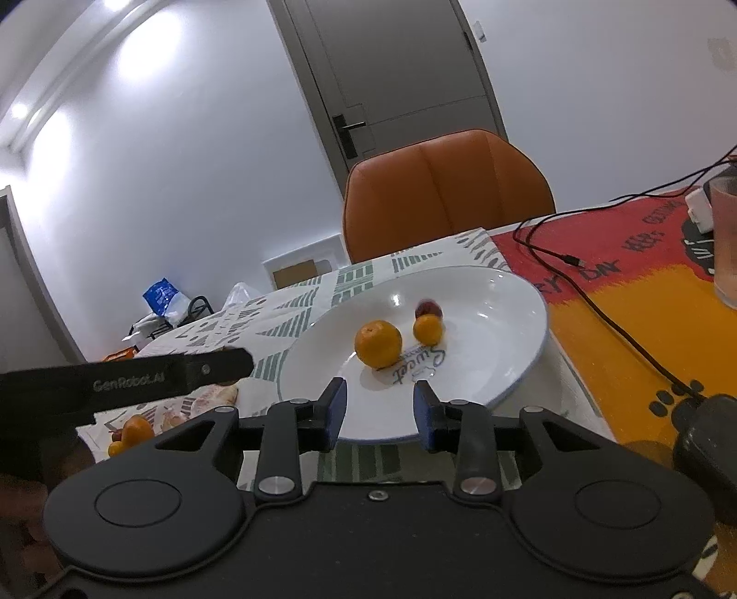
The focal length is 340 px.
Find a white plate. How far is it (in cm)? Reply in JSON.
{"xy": [495, 314], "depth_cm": 26.5}
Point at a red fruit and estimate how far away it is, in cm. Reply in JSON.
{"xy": [426, 306], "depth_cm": 29.3}
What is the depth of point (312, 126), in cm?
151.5
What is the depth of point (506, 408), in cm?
19.7
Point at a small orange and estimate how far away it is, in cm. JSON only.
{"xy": [377, 344], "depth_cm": 26.5}
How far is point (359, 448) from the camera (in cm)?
21.4
